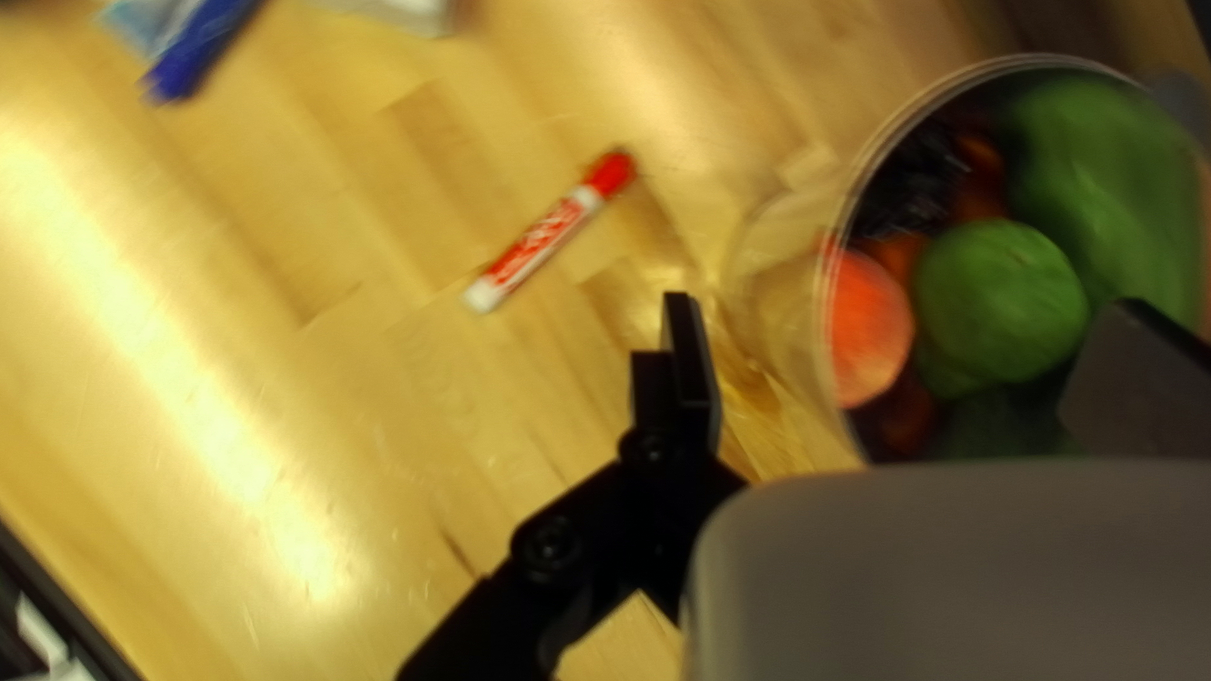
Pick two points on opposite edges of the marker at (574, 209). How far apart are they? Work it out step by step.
Physical size ≈ 12.0 cm
Edges: (471, 307), (630, 156)
Apparent size = √((630 - 471)² + (307 - 156)²) = 219 px
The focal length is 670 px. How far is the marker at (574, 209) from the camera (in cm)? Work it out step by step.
Depth = focal length · physical size / apparent size = 670 · 12.0 / 219 = 36.7 cm
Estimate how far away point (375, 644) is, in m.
0.393
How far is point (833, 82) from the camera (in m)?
0.398
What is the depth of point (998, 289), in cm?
28.8
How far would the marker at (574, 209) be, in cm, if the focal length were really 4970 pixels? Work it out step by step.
Depth = focal length · physical size / apparent size = 4970 · 12.0 / 219 = 272.3 cm
